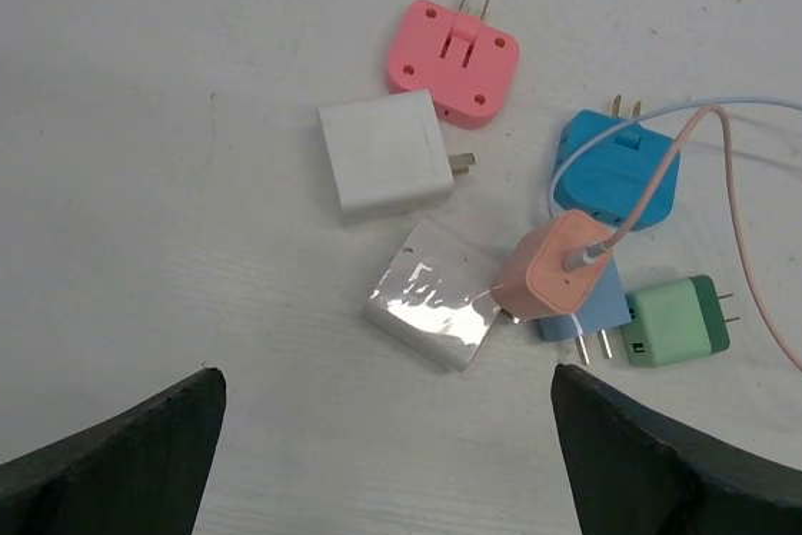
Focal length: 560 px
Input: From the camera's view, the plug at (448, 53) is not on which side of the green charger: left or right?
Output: right
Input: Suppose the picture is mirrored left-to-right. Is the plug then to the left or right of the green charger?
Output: right
